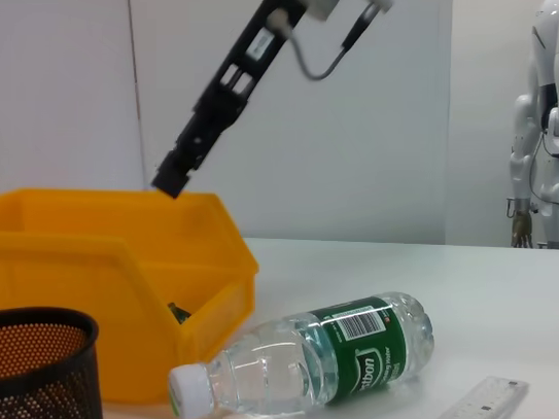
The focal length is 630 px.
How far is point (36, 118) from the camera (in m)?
0.610
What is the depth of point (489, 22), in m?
2.327
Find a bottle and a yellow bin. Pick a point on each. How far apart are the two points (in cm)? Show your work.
Bottle: pixel (299, 362), depth: about 38.6 cm
Yellow bin: pixel (113, 256), depth: about 38.9 cm
Offset in the image plane: about 13.2 cm
Depth offset = 38.9 - 38.6 = 0.3 cm
Straight-line distance = sqrt(offset in the image plane^2 + depth offset^2) = sqrt(13.2^2 + 0.3^2) = 13.2 cm
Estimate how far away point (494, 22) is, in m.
2.324
